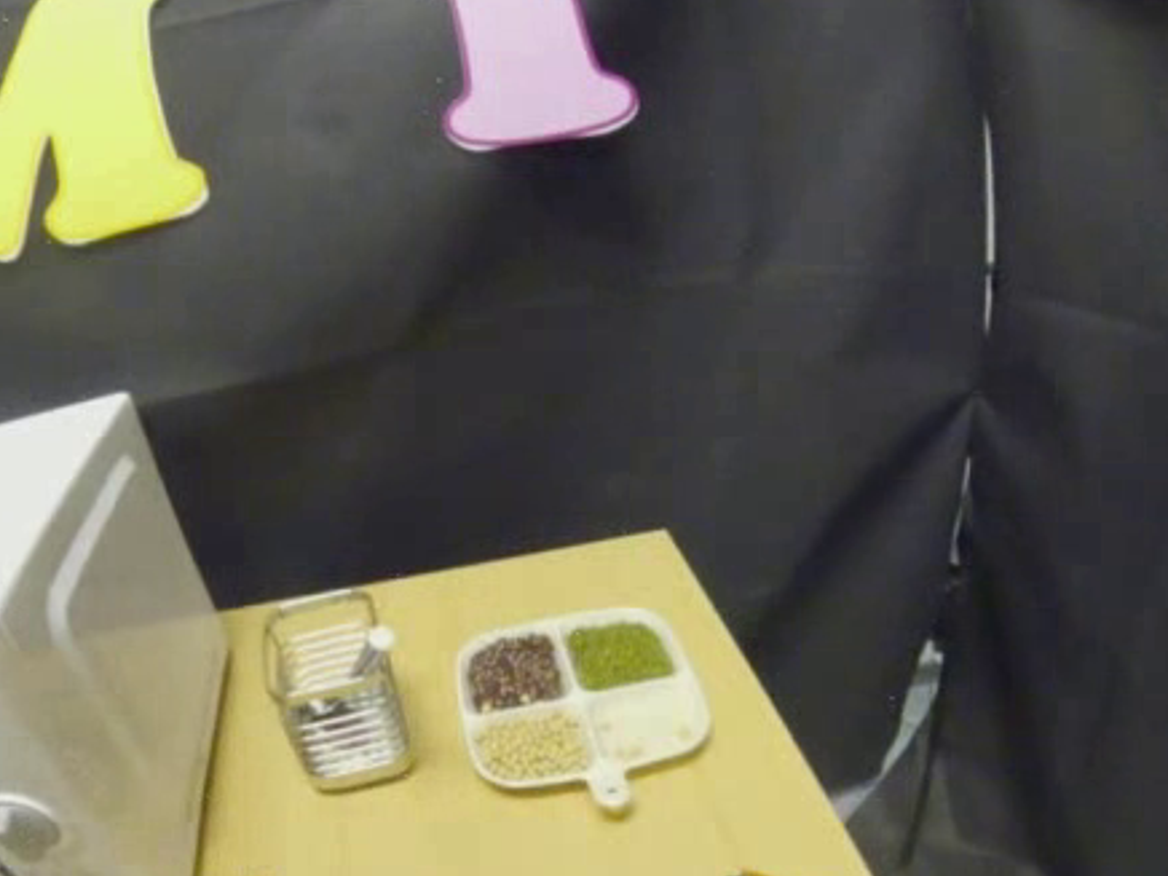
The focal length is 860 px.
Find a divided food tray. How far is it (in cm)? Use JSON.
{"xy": [582, 708], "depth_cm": 56.7}
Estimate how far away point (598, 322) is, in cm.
74.4
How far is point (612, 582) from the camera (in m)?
0.715
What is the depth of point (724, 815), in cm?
47.8
